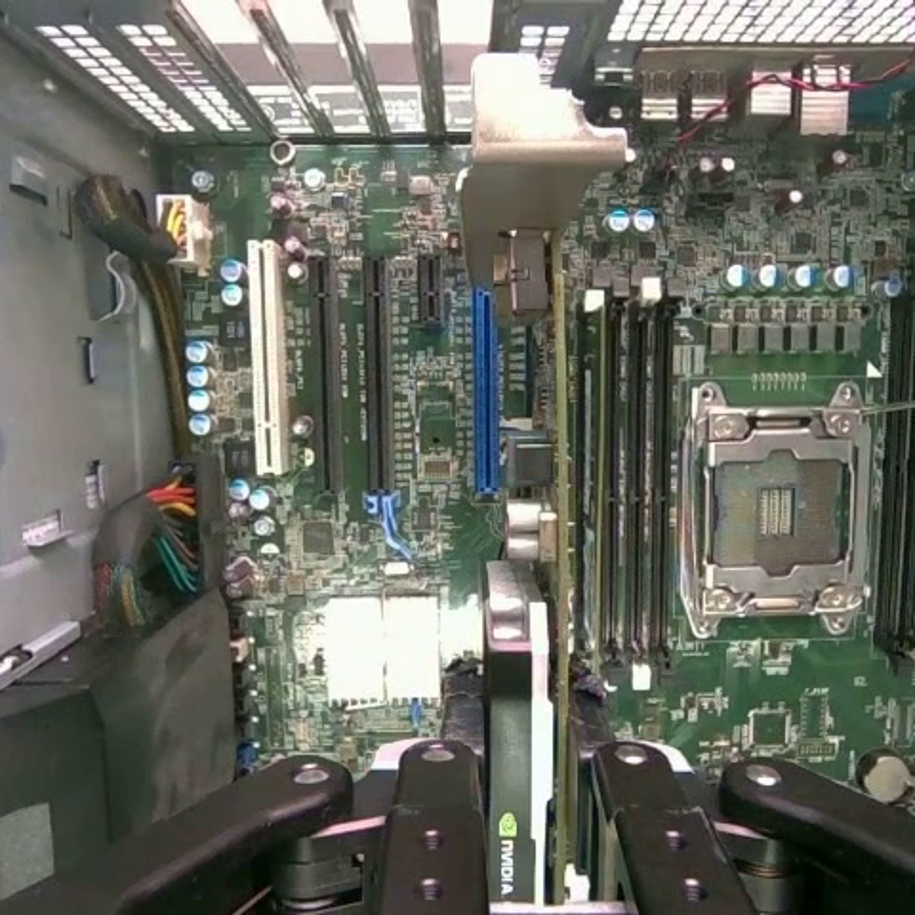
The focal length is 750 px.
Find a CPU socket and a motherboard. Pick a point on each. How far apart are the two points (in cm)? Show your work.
CPU socket: pixel (776, 477), depth ~ 29.7 cm
Motherboard: pixel (357, 380), depth ~ 29.0 cm
Gap across the image ~ 16.9 cm
Depth gap = 29.7 - 29.0 = 0.7 cm
Straight-line distance = sqrt(gap across the image**2 + depth gap**2) = sqrt(16.9**2 + 0.7**2) = 16.9 cm
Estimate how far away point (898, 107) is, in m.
0.280
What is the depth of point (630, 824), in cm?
8.7
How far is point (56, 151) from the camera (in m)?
0.212
